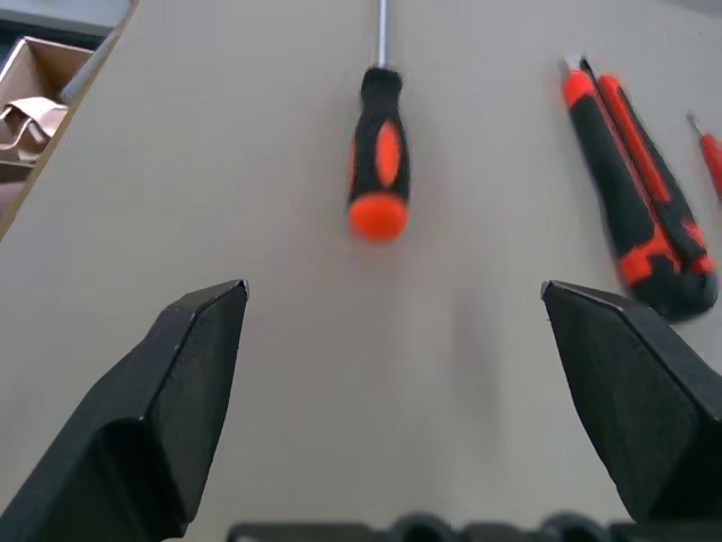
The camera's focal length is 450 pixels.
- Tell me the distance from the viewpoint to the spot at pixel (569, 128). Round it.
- The depth is 23cm.
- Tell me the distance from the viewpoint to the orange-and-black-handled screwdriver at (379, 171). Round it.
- The depth is 17cm.
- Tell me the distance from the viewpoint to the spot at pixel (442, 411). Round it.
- The depth is 15cm.
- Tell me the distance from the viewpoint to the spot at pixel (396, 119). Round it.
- The depth is 19cm.
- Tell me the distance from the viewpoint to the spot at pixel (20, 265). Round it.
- The depth is 15cm.
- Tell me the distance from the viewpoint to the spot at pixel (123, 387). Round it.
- The depth is 6cm.
